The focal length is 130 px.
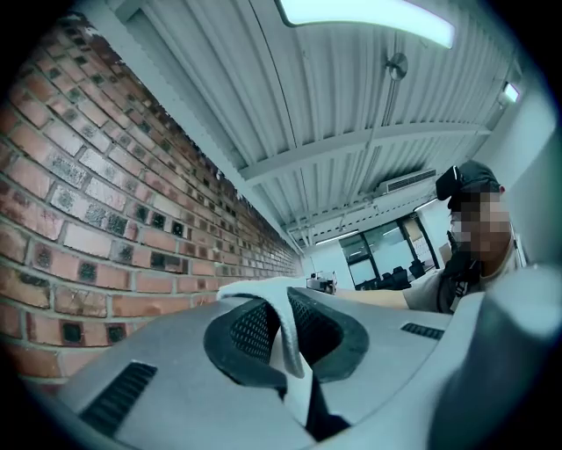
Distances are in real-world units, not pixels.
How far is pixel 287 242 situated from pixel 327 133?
6.393 feet

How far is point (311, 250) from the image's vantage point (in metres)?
4.088

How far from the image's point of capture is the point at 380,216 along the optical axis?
399.3 cm

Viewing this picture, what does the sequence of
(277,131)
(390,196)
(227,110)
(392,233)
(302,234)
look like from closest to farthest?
(227,110)
(277,131)
(390,196)
(302,234)
(392,233)

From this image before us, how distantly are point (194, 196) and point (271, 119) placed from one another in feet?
3.097

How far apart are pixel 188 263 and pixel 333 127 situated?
157.4 cm

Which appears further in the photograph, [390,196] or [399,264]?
[399,264]

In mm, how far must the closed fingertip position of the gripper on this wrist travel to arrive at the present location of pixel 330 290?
389

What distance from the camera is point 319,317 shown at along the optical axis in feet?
0.212

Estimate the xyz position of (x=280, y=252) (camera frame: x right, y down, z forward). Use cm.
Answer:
(-0.7, 39.5, 179.5)

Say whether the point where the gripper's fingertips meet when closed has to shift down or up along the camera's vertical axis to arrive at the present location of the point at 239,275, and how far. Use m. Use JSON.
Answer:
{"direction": "down", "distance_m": 0.223}

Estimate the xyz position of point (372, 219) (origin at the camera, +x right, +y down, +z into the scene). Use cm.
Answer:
(314.1, -16.2, 402.3)

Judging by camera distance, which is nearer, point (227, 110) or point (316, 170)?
point (227, 110)

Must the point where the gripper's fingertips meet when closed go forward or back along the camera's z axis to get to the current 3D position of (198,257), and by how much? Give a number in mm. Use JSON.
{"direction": "forward", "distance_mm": 328}

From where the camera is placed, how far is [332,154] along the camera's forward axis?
3.963ft

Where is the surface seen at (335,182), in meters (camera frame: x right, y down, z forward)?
(0.845, -0.654, 1.946)

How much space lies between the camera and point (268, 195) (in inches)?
74.55

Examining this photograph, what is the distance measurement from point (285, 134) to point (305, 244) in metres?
3.427

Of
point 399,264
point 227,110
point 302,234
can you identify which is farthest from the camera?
point 399,264

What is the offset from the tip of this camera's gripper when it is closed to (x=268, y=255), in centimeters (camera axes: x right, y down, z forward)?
(-13.0, 24.5, 112.7)

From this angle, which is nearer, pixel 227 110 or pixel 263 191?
pixel 227 110

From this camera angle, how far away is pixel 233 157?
1225 mm

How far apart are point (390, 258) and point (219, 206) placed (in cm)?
515.2

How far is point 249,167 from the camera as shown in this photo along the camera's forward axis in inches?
52.51

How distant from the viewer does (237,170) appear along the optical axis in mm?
1375

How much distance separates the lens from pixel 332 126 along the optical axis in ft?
3.631

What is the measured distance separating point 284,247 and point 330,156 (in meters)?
1.496
